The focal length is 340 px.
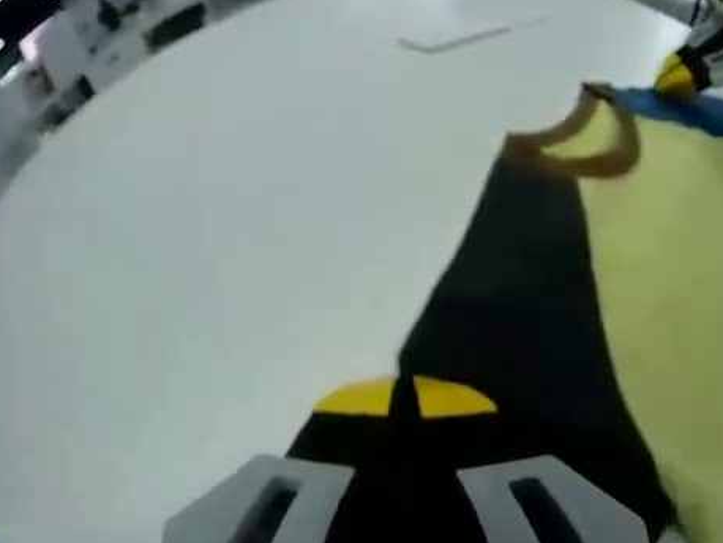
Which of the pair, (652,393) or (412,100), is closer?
(652,393)

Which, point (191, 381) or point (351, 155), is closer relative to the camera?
point (191, 381)

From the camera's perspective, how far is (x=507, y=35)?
0.945 ft

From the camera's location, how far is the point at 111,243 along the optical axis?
0.704 ft

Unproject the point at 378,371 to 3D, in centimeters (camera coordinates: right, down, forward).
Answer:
(0.6, 4.2, 13.7)

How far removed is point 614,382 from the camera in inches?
4.01

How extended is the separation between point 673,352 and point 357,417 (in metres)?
0.14

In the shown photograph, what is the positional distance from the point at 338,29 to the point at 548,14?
31.4 centimetres

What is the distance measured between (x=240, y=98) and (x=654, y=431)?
0.39 metres

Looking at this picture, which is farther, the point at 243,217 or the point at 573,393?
the point at 243,217

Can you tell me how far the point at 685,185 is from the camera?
0.14 m

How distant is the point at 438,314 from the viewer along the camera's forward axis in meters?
0.14

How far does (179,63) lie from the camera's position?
42.7 centimetres

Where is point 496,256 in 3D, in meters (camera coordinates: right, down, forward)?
(0.061, -0.006, 0.145)

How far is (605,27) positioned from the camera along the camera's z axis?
29.8 cm

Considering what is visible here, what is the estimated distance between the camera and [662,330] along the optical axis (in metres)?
0.11

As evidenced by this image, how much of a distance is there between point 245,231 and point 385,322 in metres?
0.10
